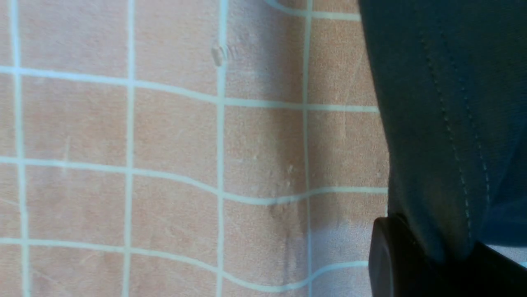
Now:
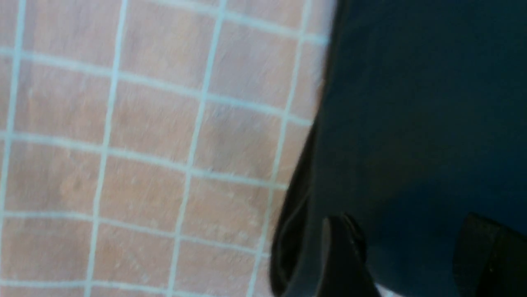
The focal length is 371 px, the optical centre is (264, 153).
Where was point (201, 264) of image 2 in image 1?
out of view
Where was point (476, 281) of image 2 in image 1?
on the gripper
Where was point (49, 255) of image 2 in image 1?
out of view
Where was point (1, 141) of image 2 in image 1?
out of view
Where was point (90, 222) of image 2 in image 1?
out of view
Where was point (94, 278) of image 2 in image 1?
out of view
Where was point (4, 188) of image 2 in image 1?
out of view
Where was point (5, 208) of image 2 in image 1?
out of view
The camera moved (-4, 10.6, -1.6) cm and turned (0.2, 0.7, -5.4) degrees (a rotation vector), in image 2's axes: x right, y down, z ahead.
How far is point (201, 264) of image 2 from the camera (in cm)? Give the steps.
Same point in image 1: out of view, so can't triangulate
Estimated depth ≈ 22.7 cm
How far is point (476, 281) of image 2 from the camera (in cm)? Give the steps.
Same point in image 1: it moves with the camera, so can't triangulate
Estimated depth ≈ 10.5 cm
